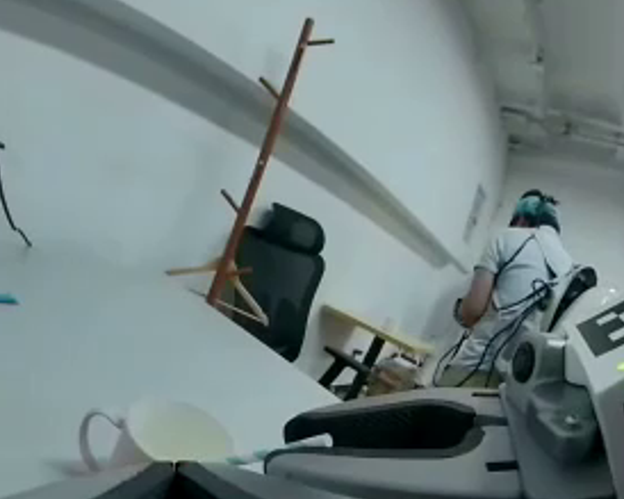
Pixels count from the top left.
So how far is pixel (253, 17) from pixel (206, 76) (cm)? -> 26.5 cm
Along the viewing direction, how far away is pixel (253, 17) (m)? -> 1.108 m
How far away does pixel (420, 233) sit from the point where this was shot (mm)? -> 2777 mm
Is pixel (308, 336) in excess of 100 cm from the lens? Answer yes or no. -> yes
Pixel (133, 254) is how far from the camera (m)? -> 1.078 m
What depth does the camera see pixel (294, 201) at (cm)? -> 165.8 cm
